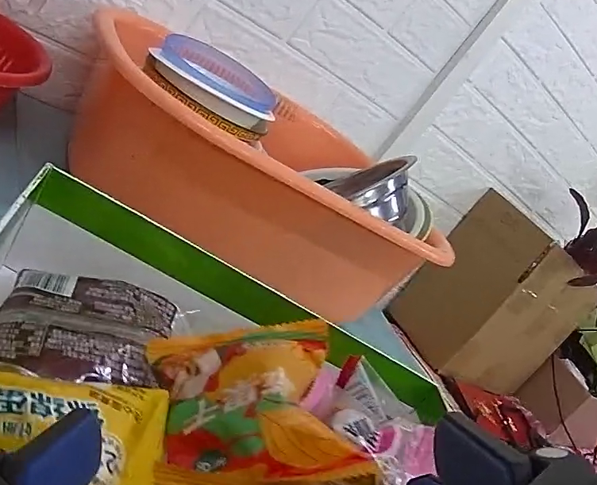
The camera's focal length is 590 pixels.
I'm trying to tell which is farther from the camera, the point at [443, 180] or the point at [220, 379]. Reply in plain English.
My answer is the point at [443, 180].
Find the depth of the point at [205, 346]. Reply in plain English.
It's 8.4 inches away.
Estimate how far the point at [443, 180] lies from the point at [491, 98] in the physical scene. Reply in plain English.
Approximately 5.1 inches.
What's the distance from my viewpoint to the point at [96, 272]? Reply in plain English.
Estimated at 11.5 inches.
Find the real distance, not the image one, between the point at [96, 272] and the point at [205, 346]. Reply in plain English.
Close to 4.2 inches.
